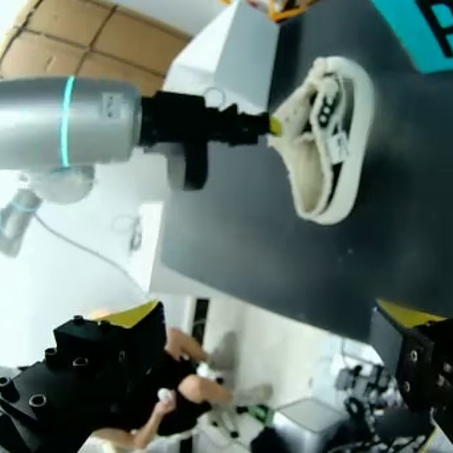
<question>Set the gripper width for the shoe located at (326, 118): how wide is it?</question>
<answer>around 12.0 cm</answer>
